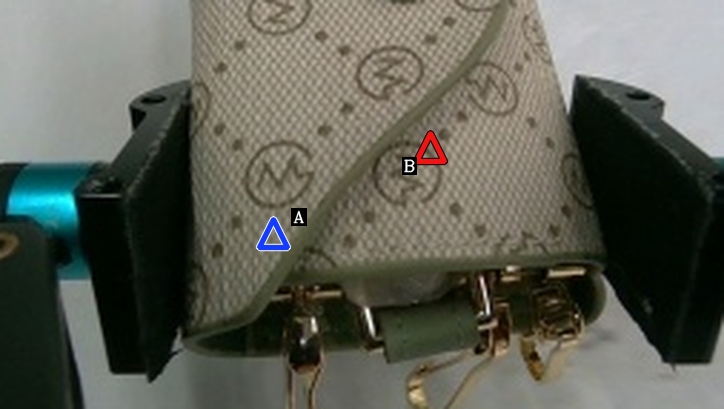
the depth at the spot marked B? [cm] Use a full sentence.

The depth at the spot marked B is 8.3 cm.

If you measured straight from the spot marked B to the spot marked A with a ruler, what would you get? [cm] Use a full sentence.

The distance of the spot marked B from the spot marked A is about 2.3 cm.

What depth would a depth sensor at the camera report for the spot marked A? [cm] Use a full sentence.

From the lens, the spot marked A is about 7.9 cm away.

